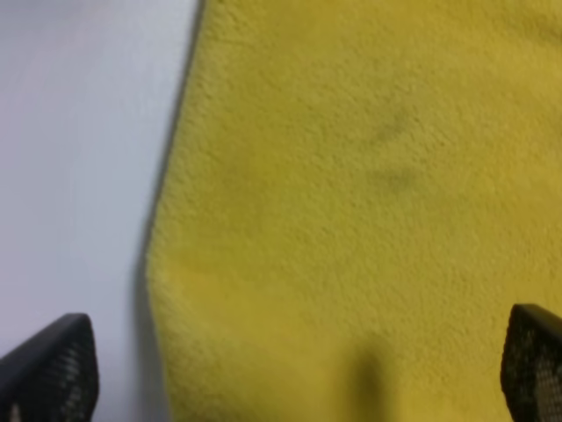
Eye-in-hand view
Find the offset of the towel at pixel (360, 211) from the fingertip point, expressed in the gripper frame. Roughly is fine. Approximately 2 cm to the right, 2 cm up and 4 cm forward.
